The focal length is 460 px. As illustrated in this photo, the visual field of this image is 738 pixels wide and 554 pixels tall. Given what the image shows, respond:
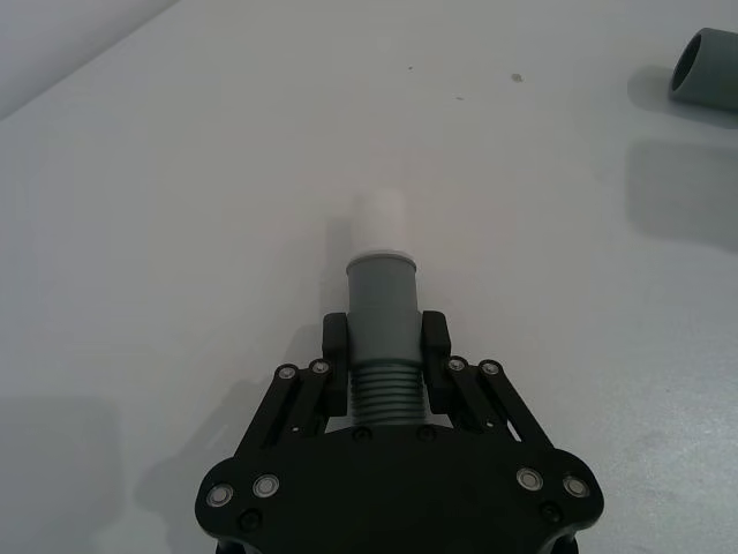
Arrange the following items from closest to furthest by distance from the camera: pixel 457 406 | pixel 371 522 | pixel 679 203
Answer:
pixel 371 522 → pixel 457 406 → pixel 679 203

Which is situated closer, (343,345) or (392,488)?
(392,488)

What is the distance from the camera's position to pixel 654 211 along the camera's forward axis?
0.196 m

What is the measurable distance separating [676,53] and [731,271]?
0.129m

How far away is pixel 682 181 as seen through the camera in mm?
204

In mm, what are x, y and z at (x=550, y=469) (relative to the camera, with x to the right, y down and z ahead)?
(44, 46, 109)

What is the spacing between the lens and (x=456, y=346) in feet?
0.559

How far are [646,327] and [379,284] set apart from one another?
0.106 meters

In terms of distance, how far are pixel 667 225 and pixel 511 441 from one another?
5.42 inches

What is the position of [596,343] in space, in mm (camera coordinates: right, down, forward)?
(86, 24, 171)

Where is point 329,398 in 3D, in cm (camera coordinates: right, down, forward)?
(-1.2, 3.9, 14.6)

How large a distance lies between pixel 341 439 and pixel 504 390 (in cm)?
5.7

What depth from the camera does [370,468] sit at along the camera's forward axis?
111mm

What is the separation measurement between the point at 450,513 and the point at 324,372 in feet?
0.199

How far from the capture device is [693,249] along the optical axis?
19.0 centimetres

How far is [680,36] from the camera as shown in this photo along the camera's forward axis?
0.244 metres

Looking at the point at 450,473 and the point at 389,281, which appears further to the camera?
the point at 389,281

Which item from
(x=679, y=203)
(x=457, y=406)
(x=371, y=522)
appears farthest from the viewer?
(x=679, y=203)

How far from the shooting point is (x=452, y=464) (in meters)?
0.113

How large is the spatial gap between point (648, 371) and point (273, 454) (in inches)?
5.46

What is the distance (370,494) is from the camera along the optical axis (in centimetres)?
10.4

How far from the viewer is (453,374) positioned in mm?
146
